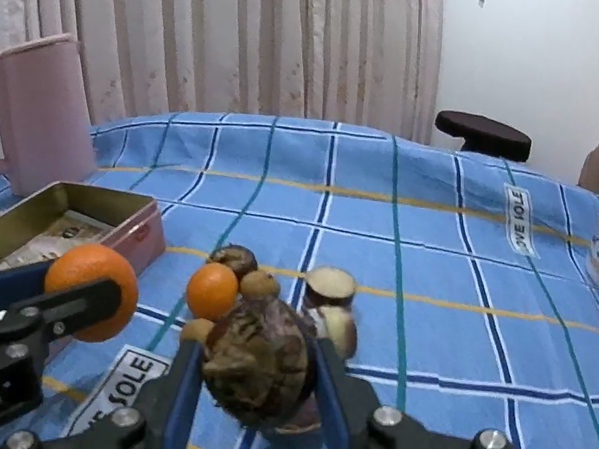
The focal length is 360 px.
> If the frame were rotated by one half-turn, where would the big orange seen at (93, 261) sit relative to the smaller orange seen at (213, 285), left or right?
right
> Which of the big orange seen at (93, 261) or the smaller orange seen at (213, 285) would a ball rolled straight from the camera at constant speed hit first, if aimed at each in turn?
the big orange
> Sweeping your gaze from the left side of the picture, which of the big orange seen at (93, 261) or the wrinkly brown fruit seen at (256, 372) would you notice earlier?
the big orange
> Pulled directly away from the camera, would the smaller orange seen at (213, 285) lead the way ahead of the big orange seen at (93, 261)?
yes
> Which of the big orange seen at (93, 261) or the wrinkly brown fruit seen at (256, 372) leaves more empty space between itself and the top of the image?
the wrinkly brown fruit
